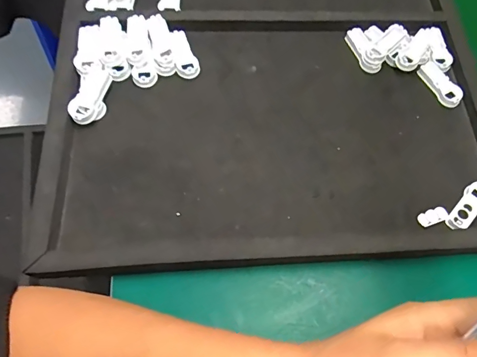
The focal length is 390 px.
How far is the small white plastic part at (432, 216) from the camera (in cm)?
35.1
